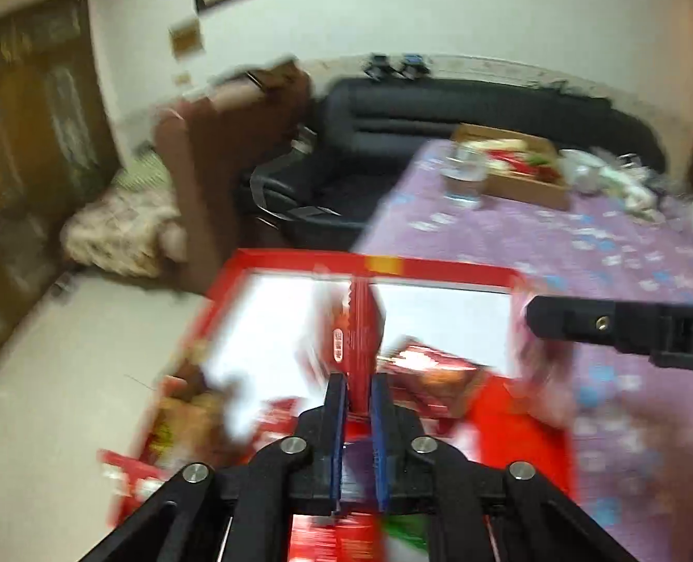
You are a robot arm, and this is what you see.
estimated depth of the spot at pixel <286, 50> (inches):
58.2
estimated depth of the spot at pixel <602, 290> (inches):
10.3
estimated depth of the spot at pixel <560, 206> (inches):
15.4
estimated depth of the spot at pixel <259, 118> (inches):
46.6
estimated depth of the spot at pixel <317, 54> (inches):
57.4
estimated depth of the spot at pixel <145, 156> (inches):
75.7
